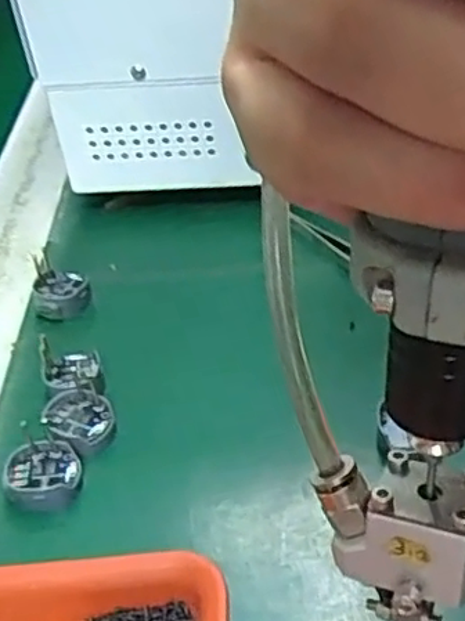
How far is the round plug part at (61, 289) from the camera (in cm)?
39.5
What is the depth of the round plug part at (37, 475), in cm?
31.4
